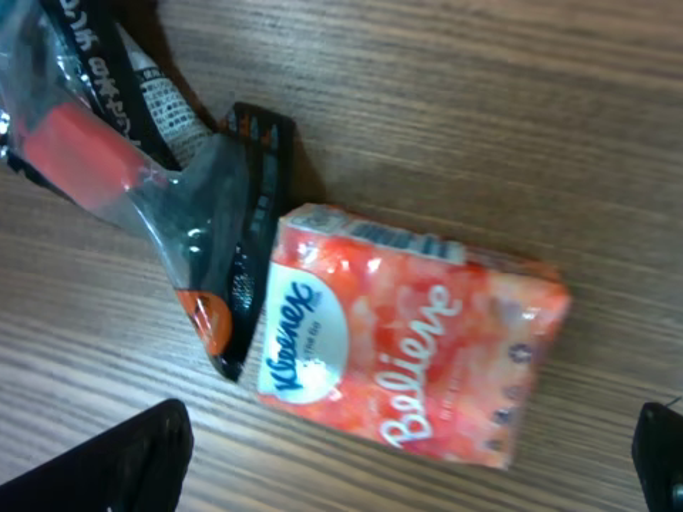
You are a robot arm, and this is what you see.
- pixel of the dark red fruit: Not in this picture
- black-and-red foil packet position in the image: (120,130)
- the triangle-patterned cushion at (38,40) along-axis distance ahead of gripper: Not in this picture
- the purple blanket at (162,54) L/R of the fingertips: Not in view
